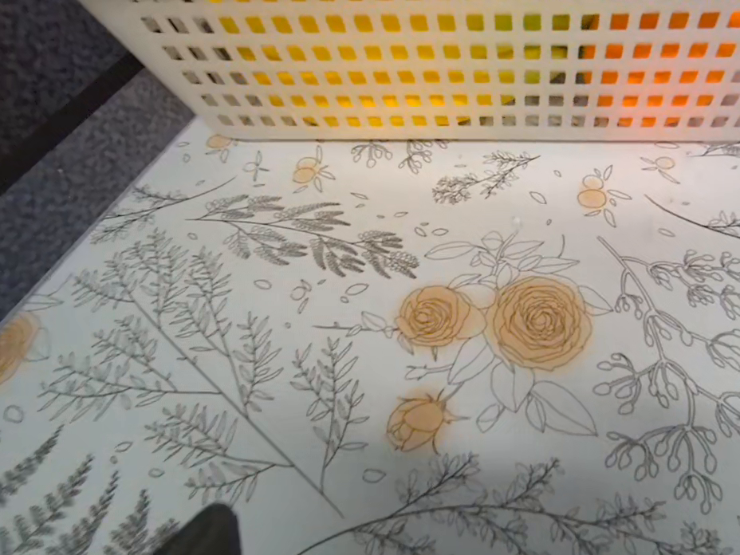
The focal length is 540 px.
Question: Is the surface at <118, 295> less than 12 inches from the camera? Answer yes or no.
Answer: Yes

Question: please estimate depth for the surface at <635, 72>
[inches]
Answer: 7.7

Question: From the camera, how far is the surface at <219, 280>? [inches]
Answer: 9.6

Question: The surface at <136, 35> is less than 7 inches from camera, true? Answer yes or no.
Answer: No

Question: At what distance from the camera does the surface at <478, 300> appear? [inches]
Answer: 8.2

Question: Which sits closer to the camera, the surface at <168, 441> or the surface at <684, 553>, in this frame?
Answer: surface at <684, 553>

